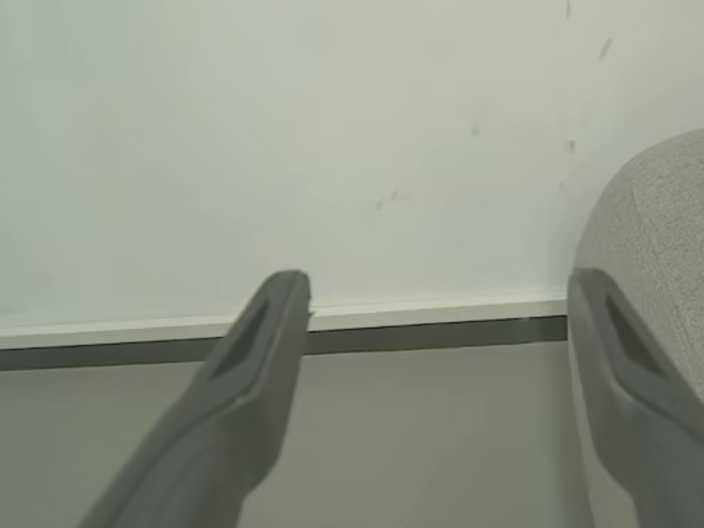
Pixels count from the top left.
[request] Estimate, in the real 3D scene, the distance from the surface at (333, 31) to the surface at (697, 504).
[reply] about 21.9 inches
[request] I'm trying to figure out if the surface at (697, 504) or the surface at (120, 96) is closer to the camera. Which?
[reply] the surface at (697, 504)
[request] What's the depth to the surface at (345, 123)?
[reply] about 24.3 inches
[request] Of the surface at (333, 31) and the surface at (688, 278), which sits deeper in the scene?
[reply] the surface at (333, 31)
